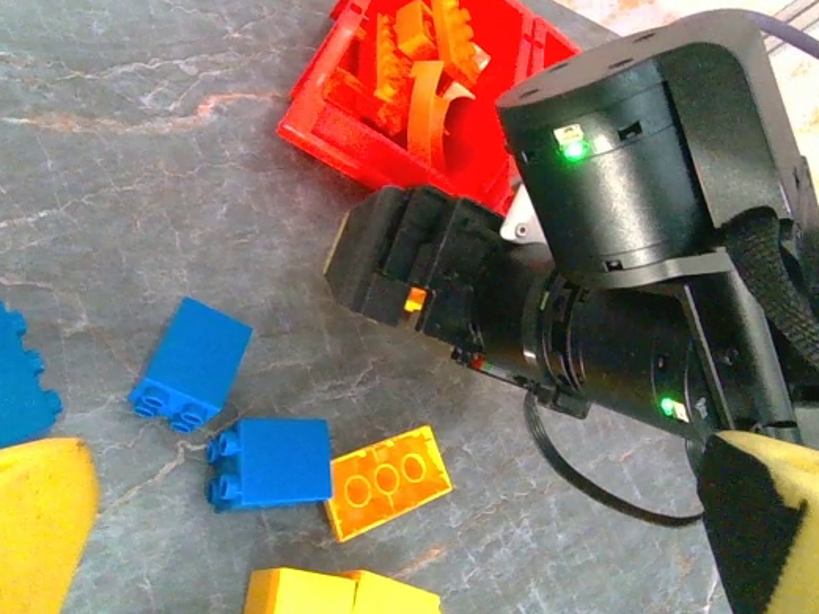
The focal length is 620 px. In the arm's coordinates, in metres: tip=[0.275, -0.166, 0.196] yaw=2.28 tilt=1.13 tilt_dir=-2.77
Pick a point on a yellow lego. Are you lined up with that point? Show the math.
Yellow lego: at (398, 473)
Where the gripper would land, going straight down: (109, 565)
Error right in the picture ~ 0.112 m
Error up in the picture ~ 0.043 m
Picture right, in the arm's axes = (cos(yaw), sin(yaw)) = (cos(2.28), sin(2.28)) = (-0.651, 0.759)
Picture up, in the arm's axes = (-sin(yaw), cos(yaw)) = (-0.759, -0.651)
Move = error right * picture right + error up * picture up = 0.112 * (-0.651, 0.759) + 0.043 * (-0.759, -0.651) = (-0.106, 0.057) m
New position = tip + move = (0.275, -0.166) + (-0.106, 0.057) = (0.169, -0.109) m
Distance to move = sqrt((-0.106)**2 + 0.057**2) = 0.120 m
Lined up (within 0.02 m)? 0.120 >= 0.02, so no
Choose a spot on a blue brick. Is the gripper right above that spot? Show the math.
Blue brick: at (192, 371)
Where the gripper would land, going straight down: (109, 565)
Error right in the picture ~ 0.008 m
Error up in the picture ~ 0.067 m
Picture right, in the arm's axes = (cos(yaw), sin(yaw)) = (cos(2.28), sin(2.28)) = (-0.651, 0.759)
Picture up, in the arm's axes = (-sin(yaw), cos(yaw)) = (-0.759, -0.651)
Move = error right * picture right + error up * picture up = 0.008 * (-0.651, 0.759) + 0.067 * (-0.759, -0.651) = (-0.056, -0.038) m
New position = tip + move = (0.275, -0.166) + (-0.056, -0.038) = (0.219, -0.204) m
Distance to move = sqrt((-0.056)**2 + (-0.038)**2) = 0.068 m
Lined up (within 0.02 m)? 0.068 >= 0.02, so no
